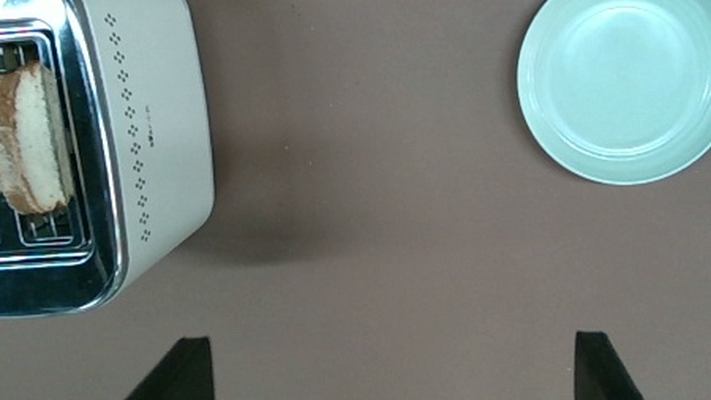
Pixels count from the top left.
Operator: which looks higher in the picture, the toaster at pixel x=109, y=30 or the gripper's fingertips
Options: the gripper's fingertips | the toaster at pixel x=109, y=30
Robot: the toaster at pixel x=109, y=30
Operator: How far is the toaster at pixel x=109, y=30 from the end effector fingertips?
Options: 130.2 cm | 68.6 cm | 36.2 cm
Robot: 36.2 cm
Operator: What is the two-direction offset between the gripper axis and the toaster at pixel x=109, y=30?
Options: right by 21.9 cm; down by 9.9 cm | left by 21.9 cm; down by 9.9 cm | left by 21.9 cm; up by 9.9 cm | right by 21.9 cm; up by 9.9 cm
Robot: left by 21.9 cm; up by 9.9 cm
